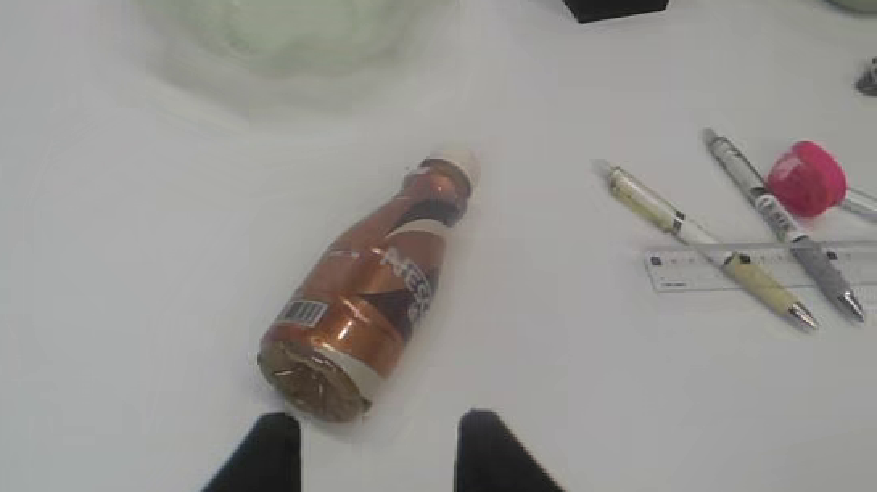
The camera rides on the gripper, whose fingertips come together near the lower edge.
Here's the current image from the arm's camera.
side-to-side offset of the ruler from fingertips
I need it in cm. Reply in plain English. Best guess: 16.7 centimetres to the right.
